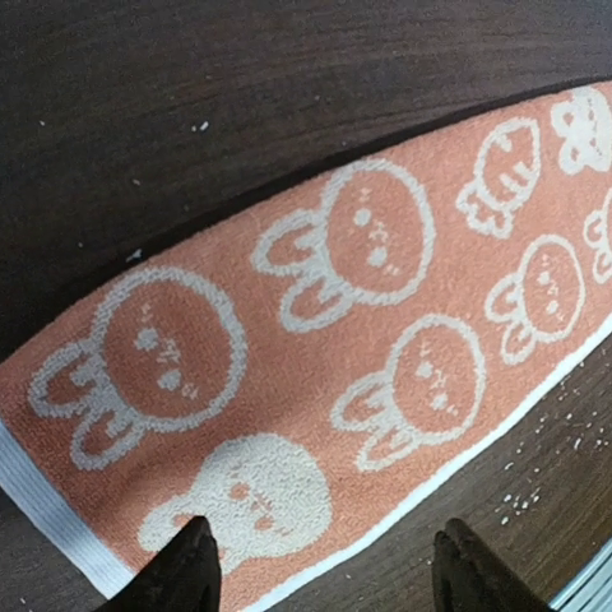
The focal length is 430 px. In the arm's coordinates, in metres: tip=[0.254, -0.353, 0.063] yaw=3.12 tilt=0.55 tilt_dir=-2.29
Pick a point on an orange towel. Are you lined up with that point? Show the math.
Orange towel: pixel (290, 375)
Spot straight below the gripper: (274, 475)
Error right in the picture ≈ 0.005 m
Error up in the picture ≈ 0.035 m
Picture right, in the arm's axes = (cos(yaw), sin(yaw)) = (cos(3.12), sin(3.12)) = (-1.000, 0.022)
Picture up, in the arm's axes = (-sin(yaw), cos(yaw)) = (-0.022, -1.000)
Move = error right × picture right + error up × picture up = 0.005 × (-1.000, 0.022) + 0.035 × (-0.022, -1.000) = (-0.006, -0.035) m
Goal = tip + move = (0.254, -0.353) + (-0.006, -0.035) = (0.248, -0.388) m
Distance to move = √((-0.006)² + (-0.035)²) = 0.036 m
Lined up (within 0.02 m)? 0.036 ≥ 0.02, so no
